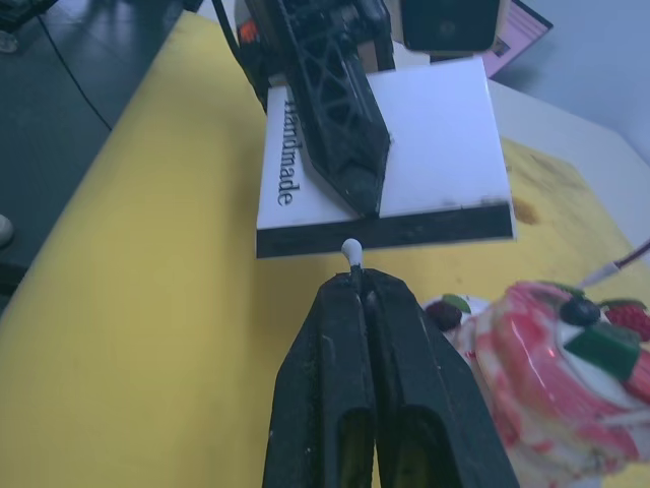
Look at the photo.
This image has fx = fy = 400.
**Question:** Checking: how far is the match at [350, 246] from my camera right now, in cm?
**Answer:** 11.7 centimeters

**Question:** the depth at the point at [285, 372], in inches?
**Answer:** 2.6 inches

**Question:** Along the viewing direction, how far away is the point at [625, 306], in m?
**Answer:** 0.170 meters

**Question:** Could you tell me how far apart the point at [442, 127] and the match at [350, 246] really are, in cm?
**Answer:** 4.9 centimeters

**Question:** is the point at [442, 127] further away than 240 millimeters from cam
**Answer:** no

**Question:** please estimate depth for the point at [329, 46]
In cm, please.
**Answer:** 13.3 centimeters

